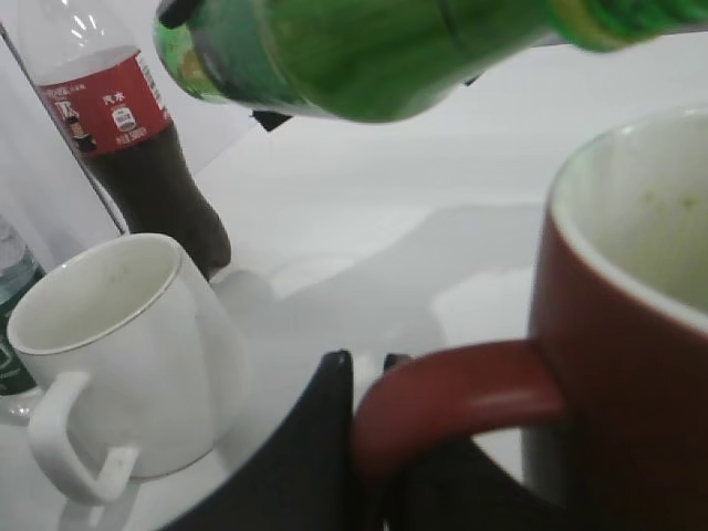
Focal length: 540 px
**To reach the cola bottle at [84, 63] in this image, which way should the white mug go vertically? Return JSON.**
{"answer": "up"}

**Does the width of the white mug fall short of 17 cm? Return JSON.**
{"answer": true}

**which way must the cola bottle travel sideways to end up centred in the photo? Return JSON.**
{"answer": "right"}

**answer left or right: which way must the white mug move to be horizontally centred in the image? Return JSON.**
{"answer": "right"}

